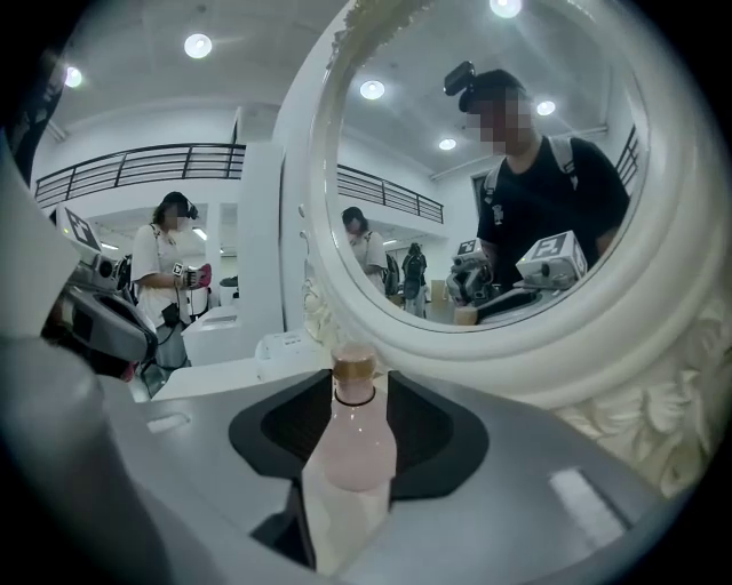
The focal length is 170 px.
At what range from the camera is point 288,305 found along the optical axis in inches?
36.04

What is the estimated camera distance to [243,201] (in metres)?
0.807

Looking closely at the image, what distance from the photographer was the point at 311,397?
0.250ft

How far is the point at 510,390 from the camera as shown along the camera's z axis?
0.076 m

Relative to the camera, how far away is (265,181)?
865mm

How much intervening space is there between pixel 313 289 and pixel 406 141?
14.587ft

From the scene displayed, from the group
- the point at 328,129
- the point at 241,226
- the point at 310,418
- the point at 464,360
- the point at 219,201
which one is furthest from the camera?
the point at 219,201

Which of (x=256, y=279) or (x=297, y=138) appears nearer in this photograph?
(x=297, y=138)

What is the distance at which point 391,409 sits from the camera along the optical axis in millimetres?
88

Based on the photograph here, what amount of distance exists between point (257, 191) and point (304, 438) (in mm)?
1185

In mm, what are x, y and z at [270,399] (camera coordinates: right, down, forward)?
(-40, 46, 60)

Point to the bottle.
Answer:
[351,445]

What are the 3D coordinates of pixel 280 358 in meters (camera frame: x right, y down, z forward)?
(-0.162, 0.132, 0.298)

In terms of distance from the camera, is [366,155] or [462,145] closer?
[366,155]

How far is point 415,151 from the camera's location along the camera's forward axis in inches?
131.20

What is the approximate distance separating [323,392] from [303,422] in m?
0.020

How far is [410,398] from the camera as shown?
7.3 cm

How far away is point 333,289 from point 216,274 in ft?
9.987
